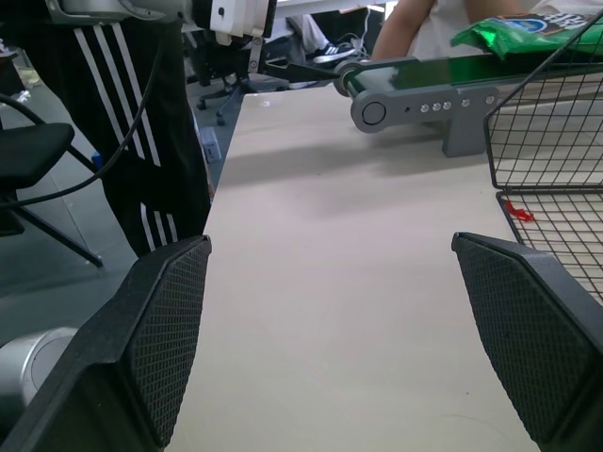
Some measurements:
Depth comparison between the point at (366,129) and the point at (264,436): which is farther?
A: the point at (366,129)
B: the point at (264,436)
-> A
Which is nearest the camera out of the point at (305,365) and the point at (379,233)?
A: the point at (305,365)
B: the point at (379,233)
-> A
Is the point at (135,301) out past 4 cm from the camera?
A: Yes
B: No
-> A
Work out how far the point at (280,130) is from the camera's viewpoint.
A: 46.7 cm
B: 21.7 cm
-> A
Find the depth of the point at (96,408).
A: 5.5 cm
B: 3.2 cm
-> A
